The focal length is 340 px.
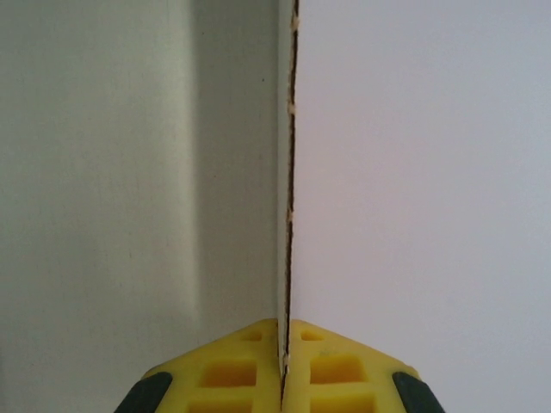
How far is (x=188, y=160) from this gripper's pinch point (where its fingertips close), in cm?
5.3

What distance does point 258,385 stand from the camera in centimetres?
6.0

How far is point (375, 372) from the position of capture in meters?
0.064

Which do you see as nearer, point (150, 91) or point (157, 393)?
point (157, 393)

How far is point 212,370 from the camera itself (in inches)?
2.67

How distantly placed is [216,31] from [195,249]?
0.178ft

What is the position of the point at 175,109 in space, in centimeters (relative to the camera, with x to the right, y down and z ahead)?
(-2.5, -2.4, 8.2)

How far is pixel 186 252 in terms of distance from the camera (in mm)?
90

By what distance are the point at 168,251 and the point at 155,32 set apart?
0.177ft

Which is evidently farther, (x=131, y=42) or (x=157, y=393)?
(x=131, y=42)

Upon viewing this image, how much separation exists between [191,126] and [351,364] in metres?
0.065

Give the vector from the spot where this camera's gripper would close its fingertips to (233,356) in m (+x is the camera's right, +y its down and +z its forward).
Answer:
(-0.010, -0.004, -0.023)

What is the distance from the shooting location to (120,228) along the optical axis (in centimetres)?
8.7

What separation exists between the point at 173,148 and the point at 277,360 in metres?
0.055

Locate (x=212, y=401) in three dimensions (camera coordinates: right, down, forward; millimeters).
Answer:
(-11, 34, 58)

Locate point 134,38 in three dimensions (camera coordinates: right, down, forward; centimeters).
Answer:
(-3.3, -3.9, 7.8)

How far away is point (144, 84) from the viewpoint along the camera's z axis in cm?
8.0

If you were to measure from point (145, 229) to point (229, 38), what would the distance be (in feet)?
0.170

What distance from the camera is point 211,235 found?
0.089 m

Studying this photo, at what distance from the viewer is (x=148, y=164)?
0.277ft

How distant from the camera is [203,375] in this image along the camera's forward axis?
65mm

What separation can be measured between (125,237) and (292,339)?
5.0 centimetres

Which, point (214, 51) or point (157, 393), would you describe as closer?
point (157, 393)
